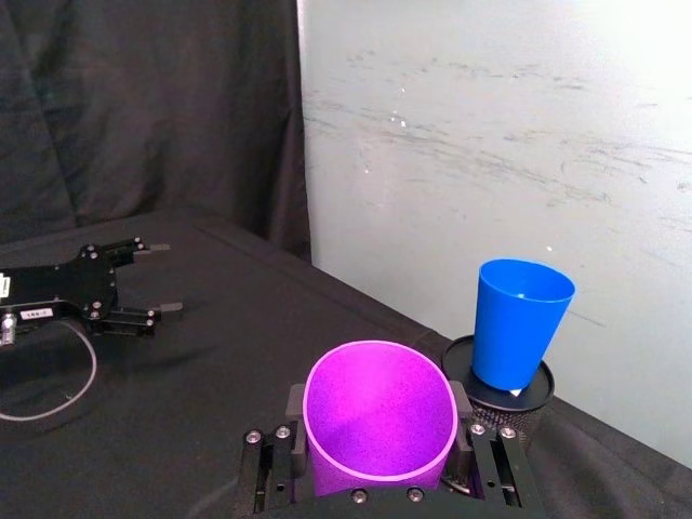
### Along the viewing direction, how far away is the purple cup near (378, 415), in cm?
roughly 17.1 centimeters

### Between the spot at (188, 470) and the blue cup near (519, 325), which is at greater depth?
the spot at (188, 470)

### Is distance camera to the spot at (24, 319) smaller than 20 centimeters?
no

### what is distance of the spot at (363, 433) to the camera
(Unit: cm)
roughly 17.3 centimeters

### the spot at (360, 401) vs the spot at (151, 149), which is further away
the spot at (151, 149)

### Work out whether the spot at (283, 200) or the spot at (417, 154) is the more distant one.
the spot at (283, 200)

